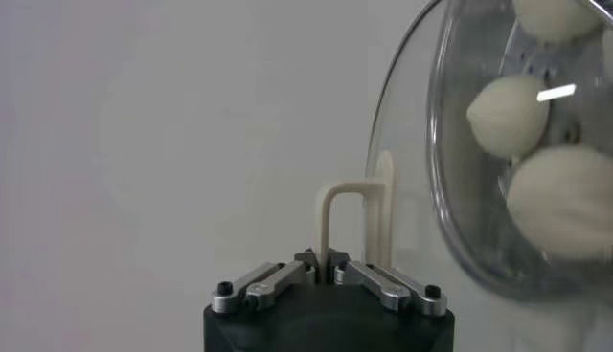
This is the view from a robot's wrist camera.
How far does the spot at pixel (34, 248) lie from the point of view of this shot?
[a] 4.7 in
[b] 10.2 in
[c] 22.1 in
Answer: [c] 22.1 in
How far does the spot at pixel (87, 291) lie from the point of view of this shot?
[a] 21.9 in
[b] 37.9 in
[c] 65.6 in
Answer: [a] 21.9 in
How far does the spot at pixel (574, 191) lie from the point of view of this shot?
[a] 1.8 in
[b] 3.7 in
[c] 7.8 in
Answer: [c] 7.8 in
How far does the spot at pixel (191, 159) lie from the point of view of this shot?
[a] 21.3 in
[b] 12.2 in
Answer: [a] 21.3 in
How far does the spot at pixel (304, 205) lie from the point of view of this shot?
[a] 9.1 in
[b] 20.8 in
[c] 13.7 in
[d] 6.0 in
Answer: [b] 20.8 in
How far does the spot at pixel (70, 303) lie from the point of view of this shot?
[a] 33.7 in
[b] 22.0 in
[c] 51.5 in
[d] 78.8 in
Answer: [b] 22.0 in
